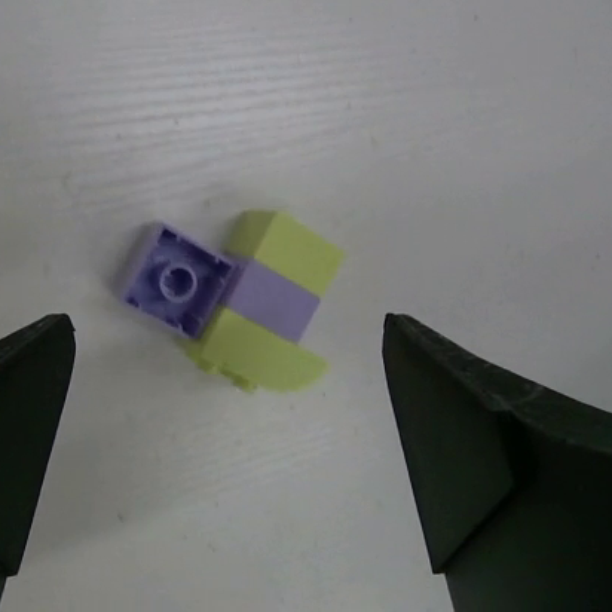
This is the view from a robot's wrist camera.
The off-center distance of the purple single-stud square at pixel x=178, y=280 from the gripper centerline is 1.8cm to the left.
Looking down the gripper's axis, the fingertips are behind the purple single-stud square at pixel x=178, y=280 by 4.5cm.
